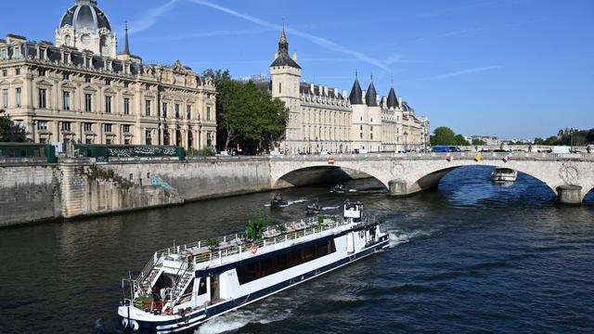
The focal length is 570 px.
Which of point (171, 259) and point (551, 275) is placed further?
point (551, 275)

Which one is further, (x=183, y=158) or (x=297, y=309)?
(x=183, y=158)

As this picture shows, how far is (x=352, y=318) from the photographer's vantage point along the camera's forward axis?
29.8 meters

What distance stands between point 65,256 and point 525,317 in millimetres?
30861

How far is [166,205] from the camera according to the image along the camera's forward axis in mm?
69250

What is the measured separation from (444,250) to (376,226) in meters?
5.51

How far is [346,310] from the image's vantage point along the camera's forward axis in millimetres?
31078

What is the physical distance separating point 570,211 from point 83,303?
51627 millimetres

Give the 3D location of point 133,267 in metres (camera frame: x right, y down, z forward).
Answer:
(-10.88, 6.69, 37.81)

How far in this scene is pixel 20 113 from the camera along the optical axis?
69875 mm

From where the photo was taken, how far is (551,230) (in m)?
51.8

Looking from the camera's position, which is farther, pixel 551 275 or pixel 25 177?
pixel 25 177

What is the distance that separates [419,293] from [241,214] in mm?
32745

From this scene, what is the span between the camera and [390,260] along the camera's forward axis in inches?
1660

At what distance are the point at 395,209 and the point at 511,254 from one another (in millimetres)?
24951

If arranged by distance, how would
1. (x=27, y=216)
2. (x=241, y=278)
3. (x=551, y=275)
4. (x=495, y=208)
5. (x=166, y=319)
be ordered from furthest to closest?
(x=495, y=208) → (x=27, y=216) → (x=551, y=275) → (x=241, y=278) → (x=166, y=319)

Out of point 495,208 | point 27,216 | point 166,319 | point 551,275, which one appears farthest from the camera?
point 495,208

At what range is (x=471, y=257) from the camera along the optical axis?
138 ft

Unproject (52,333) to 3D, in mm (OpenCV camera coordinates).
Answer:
(-11551, 7869, 26891)

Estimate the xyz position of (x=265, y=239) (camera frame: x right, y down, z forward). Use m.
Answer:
(-1.90, 4.46, 34.88)

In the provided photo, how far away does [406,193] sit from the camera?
79.8m

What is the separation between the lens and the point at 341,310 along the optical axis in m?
31.0

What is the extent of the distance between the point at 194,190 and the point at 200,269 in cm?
5013
